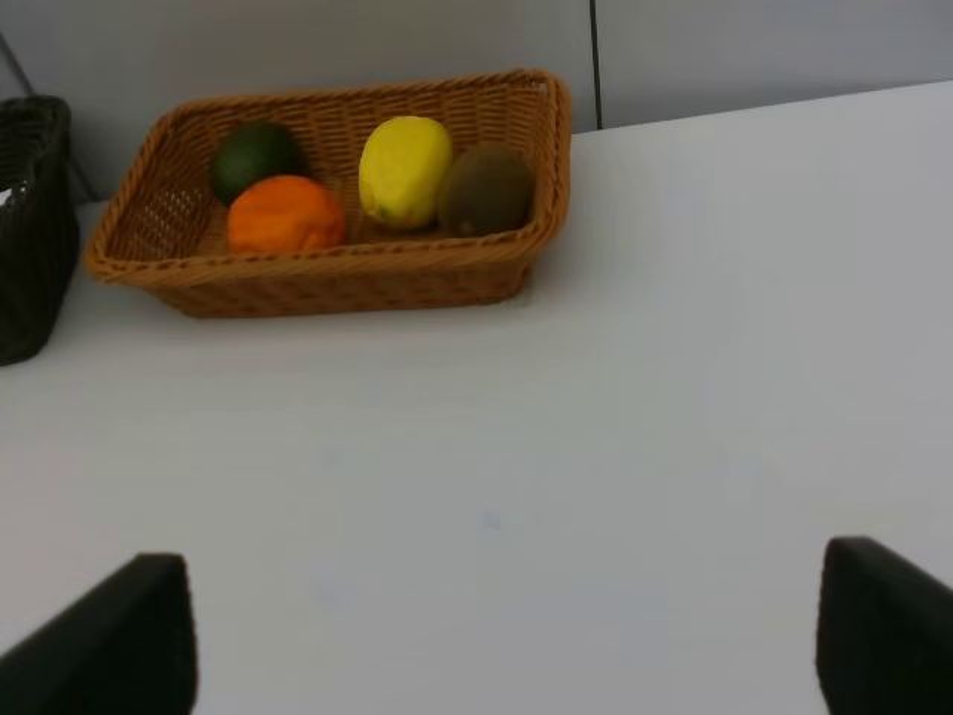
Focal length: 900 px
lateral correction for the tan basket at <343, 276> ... left 7 cm
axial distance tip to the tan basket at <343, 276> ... 38 cm
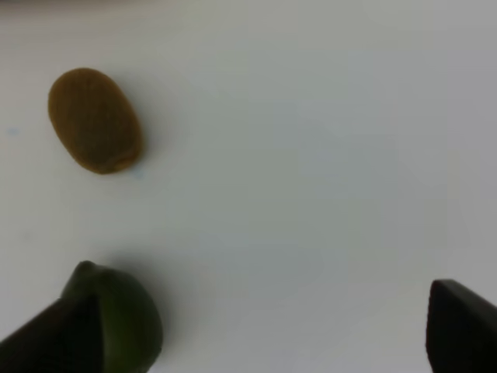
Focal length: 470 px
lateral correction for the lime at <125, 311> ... left 7 cm
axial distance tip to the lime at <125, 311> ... 13 cm
